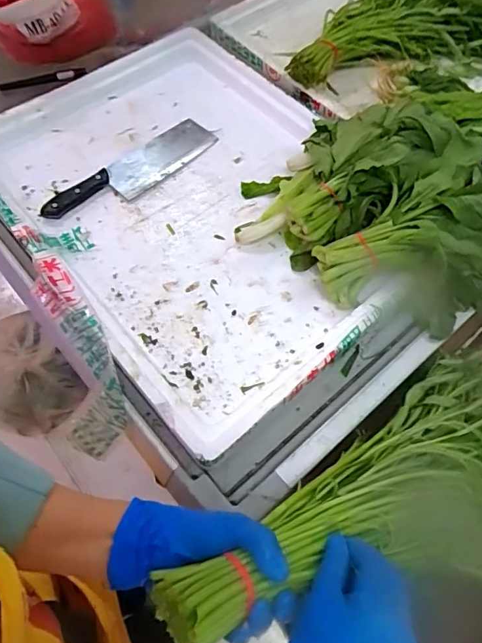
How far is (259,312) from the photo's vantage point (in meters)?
0.592

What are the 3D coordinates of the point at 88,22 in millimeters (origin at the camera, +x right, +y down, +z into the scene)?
(-243, -476, 764)

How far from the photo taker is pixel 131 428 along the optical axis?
52.9cm

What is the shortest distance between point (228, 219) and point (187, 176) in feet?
0.333

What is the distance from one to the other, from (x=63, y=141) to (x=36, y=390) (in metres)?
0.837

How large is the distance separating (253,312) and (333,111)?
1.193 ft

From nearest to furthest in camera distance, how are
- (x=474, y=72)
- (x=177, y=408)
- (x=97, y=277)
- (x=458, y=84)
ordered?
(x=177, y=408)
(x=97, y=277)
(x=458, y=84)
(x=474, y=72)

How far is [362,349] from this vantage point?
0.595m

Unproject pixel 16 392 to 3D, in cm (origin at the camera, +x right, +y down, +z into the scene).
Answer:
(-59.8, 18.7, 132.3)

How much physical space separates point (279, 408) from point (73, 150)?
482mm

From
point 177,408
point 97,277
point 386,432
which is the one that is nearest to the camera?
point 386,432

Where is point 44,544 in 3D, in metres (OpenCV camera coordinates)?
(-0.141, 0.159, 0.360)

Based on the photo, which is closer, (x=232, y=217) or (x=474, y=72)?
(x=232, y=217)

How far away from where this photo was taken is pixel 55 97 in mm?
728

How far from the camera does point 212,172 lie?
70.3cm

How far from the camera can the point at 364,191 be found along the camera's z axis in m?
0.584

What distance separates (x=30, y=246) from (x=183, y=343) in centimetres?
22.8

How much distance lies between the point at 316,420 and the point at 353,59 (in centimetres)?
62.1

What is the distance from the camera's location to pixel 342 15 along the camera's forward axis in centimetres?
79.9

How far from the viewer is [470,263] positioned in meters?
0.560

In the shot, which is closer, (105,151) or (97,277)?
(97,277)

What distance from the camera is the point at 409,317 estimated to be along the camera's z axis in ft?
1.898

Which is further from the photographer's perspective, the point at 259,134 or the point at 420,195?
the point at 259,134
